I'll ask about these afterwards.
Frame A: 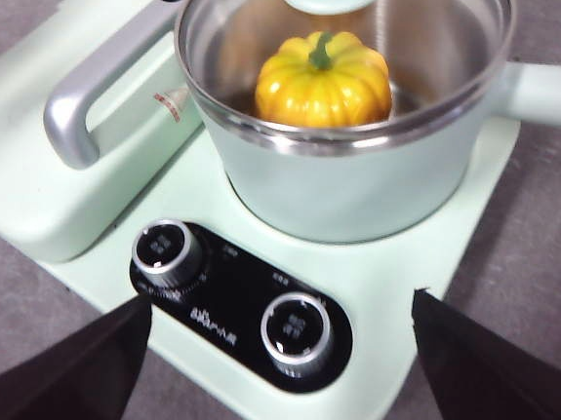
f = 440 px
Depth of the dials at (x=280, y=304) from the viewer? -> Approx. 0.209 m.
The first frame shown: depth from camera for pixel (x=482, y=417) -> Approx. 0.087 m.
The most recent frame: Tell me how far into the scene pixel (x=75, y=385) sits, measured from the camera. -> Approx. 0.086 m.
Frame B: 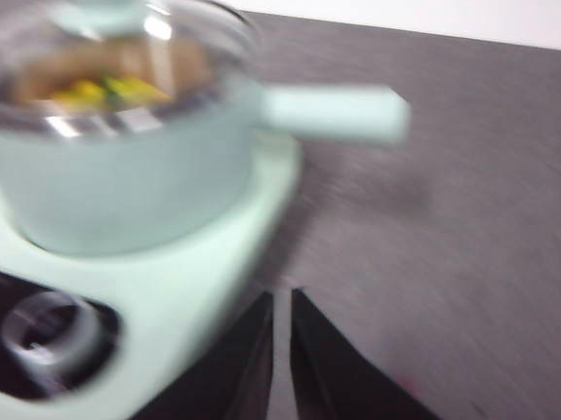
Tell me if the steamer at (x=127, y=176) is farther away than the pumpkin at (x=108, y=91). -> No.
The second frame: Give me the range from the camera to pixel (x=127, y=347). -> Approx. 0.198 m.
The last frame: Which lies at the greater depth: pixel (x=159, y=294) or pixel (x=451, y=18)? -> Pixel (x=451, y=18).
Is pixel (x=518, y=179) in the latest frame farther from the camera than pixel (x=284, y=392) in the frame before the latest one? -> Yes.
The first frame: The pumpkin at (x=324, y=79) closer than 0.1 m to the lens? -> No.
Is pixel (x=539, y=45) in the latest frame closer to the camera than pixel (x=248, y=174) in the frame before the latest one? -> No.
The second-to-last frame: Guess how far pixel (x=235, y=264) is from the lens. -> Approx. 0.244 m.
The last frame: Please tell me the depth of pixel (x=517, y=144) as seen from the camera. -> Approx. 0.418 m.
